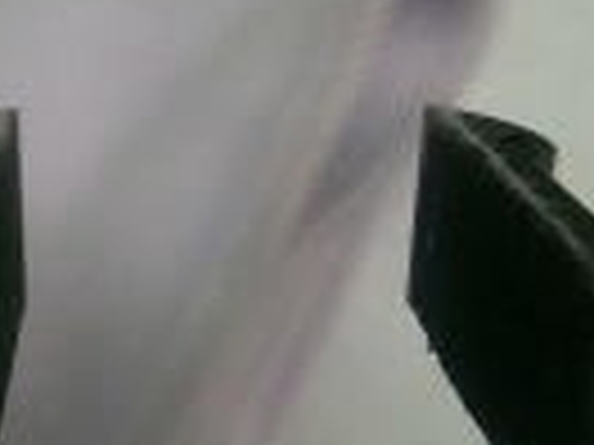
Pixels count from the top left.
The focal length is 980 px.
Tell me how far into the scene the spot at <83, 433> sits, measured from the camera.
[A] 317 millimeters
[B] 150 millimeters
=> B
depth from camera for the spot at <483, 69>
[A] 656 millimeters
[B] 130 millimeters
[C] 383 millimeters
[D] 223 millimeters
=> D
How far off is the spot at <578, 442> from whoever took this picture?
[A] 134 millimeters
[B] 84 millimeters
=> B
Find the depth of the spot at <533, 110>.
[A] 376 millimeters
[B] 128 millimeters
[C] 74 millimeters
[D] 219 millimeters
=> D
What's the camera's distance to the spot at <371, 316>?
[A] 1599 millimeters
[B] 377 millimeters
[C] 777 millimeters
[D] 183 millimeters
=> D
Estimate, in the real 3D scene, the distance from the spot at <240, 429> to the spot at <83, 433>. No need to be exact.
=> 28 millimeters
